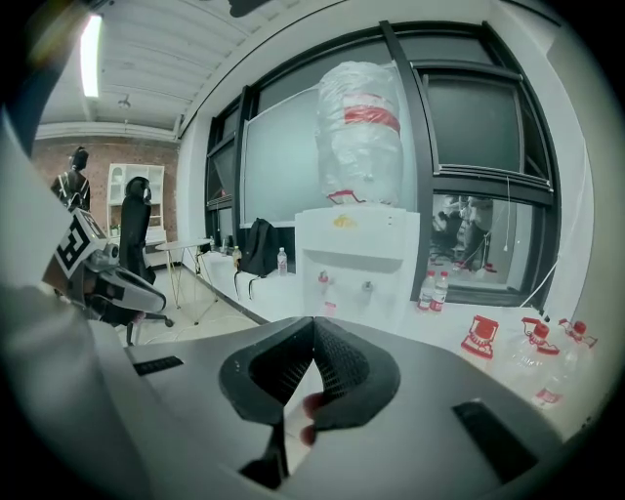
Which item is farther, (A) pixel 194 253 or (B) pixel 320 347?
(A) pixel 194 253

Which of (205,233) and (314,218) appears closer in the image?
(314,218)

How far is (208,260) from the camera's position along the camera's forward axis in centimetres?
153.0

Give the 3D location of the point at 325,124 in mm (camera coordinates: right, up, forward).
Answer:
(32, 334, 343)

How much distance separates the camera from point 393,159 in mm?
307

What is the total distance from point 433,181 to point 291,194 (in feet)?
3.268

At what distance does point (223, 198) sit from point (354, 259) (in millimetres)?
1928

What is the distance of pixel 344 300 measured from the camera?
0.386m

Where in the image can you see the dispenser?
(356,255)

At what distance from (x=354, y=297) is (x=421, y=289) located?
475 mm

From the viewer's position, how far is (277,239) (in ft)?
4.035

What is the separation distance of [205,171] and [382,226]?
8.765ft

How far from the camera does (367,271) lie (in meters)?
0.343

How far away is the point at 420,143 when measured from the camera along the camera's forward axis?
0.601 m

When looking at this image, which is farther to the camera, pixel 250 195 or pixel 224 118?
pixel 224 118

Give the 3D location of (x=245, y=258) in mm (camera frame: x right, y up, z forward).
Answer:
(-603, -120, 1228)

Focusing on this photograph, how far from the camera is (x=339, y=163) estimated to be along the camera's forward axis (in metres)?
0.331

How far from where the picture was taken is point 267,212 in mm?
1367
